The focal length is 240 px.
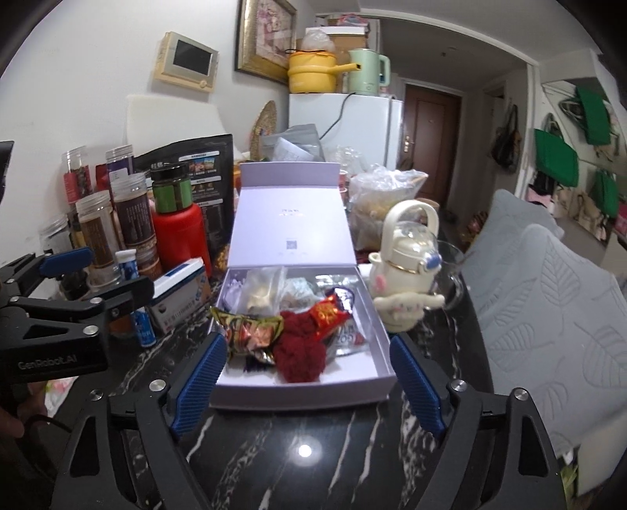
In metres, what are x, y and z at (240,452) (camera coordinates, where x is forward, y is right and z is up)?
(0.199, -0.074, -0.201)

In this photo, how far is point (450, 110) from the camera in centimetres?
261.1

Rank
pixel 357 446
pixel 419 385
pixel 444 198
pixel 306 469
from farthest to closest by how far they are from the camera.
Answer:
1. pixel 444 198
2. pixel 357 446
3. pixel 306 469
4. pixel 419 385

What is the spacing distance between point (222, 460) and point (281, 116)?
130.0cm

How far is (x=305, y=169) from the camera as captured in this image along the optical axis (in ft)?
1.658

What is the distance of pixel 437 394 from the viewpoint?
0.222 feet

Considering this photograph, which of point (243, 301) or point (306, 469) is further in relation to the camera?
point (243, 301)

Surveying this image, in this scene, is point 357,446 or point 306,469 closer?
point 306,469

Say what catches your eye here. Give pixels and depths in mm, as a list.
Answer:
- plush charm (301, 350): 260 mm
- black white-veined marble table (306, 471): 186 mm

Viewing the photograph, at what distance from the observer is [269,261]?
16.01 inches

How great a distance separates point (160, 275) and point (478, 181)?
3230mm

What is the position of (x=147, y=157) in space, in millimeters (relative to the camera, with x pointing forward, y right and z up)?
(383, -335, 230)

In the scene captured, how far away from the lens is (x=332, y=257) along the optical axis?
16.56 inches

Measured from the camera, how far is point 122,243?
297 mm

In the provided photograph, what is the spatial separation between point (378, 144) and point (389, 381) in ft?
3.225

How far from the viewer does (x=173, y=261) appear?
0.383 metres

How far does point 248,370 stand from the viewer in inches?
11.43

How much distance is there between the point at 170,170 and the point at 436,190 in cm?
398.6
